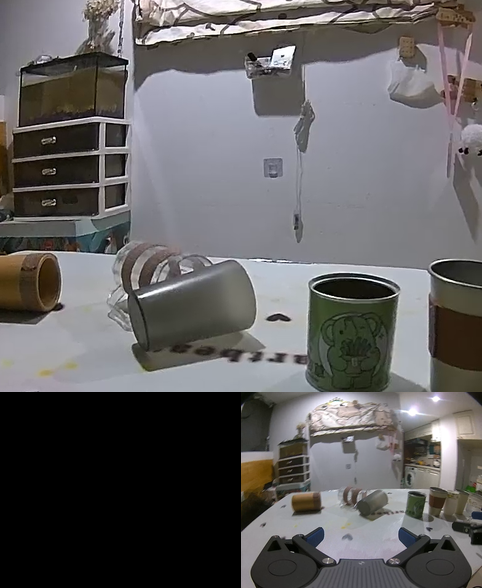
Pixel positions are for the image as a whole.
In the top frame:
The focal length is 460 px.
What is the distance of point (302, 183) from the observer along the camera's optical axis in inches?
51.69

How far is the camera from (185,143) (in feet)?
4.56

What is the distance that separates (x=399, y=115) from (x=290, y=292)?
2.696 ft

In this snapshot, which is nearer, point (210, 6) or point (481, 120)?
point (481, 120)

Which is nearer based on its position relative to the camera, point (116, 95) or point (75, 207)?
point (75, 207)

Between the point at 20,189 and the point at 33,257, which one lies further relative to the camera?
the point at 20,189

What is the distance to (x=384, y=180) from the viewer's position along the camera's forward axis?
49.13 inches

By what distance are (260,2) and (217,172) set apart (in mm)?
523

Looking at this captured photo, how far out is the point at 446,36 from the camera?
1146 millimetres

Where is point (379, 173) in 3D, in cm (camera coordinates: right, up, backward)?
(38.5, 7.2, -125.0)

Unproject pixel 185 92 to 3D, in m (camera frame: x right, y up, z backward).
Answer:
(-0.173, 0.319, -1.373)

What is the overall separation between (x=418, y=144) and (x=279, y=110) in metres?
0.40

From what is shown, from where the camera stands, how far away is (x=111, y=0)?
1325 mm

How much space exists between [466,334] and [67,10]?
158.6 centimetres

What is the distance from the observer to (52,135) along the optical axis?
4.134 ft

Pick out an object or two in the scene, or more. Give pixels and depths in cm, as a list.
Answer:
- grey metal cup [193,310]: 41.0 cm
- tan bamboo cup [13,282]: 49.9 cm
- green elephant tin [353,343]: 31.6 cm
- sleeved cup [476,339]: 27.7 cm

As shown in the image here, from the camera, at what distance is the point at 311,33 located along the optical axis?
1261 mm

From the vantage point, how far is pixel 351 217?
4.210 ft
